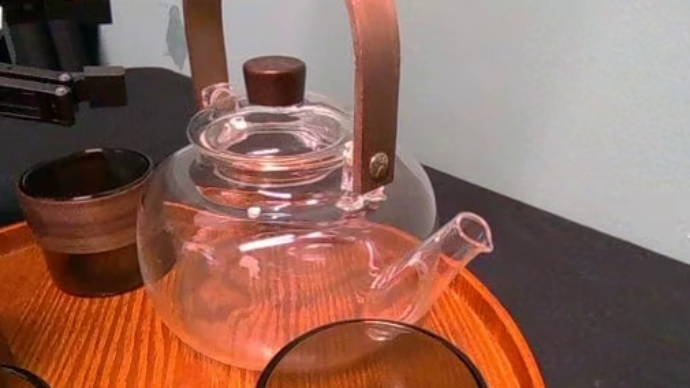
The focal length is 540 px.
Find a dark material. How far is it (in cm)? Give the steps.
Position in the image: (272, 78)
Edges: (245, 81), (305, 81)
Size in pixels = 305 - 245 = 60 px
True size: about 2.5 cm
Depth = focal length * true size / size in pixels = 540 * 2.5 / 60 = 22.5 cm
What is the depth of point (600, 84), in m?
0.331
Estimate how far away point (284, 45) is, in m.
0.548
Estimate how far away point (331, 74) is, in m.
0.511
